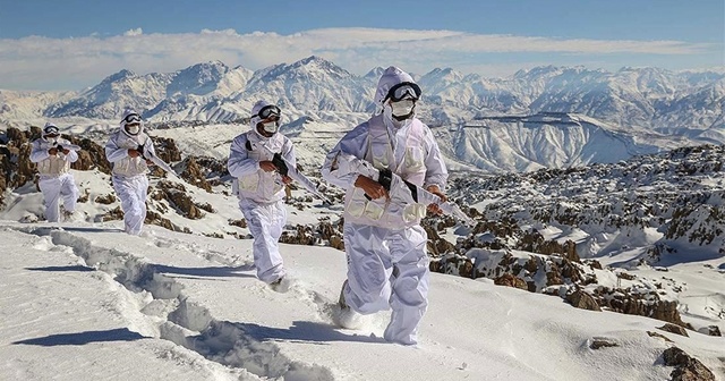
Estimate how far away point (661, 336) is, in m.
8.070
